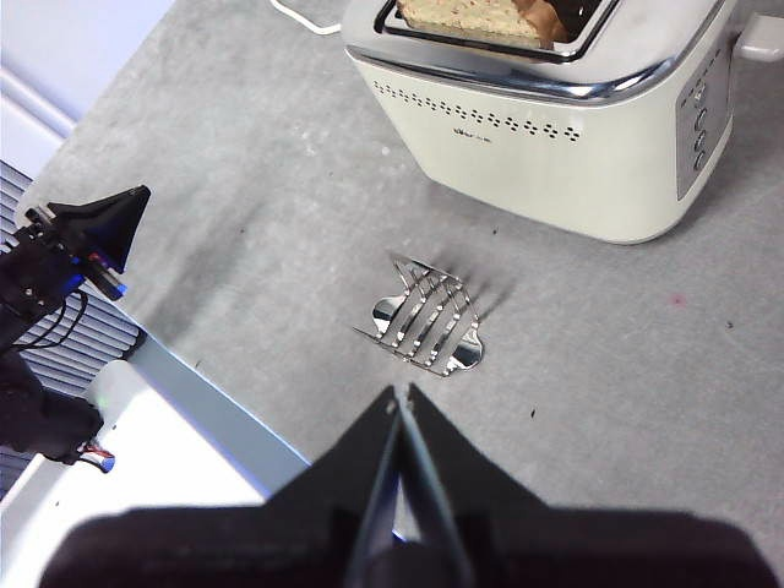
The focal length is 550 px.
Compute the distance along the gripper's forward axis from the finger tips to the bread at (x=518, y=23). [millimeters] 242 millimeters.
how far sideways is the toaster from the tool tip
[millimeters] Right by 109 millimeters.
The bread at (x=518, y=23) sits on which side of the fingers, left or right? Right.
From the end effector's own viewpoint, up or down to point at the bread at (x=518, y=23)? Up.
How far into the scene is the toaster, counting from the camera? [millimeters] 314 millimeters.
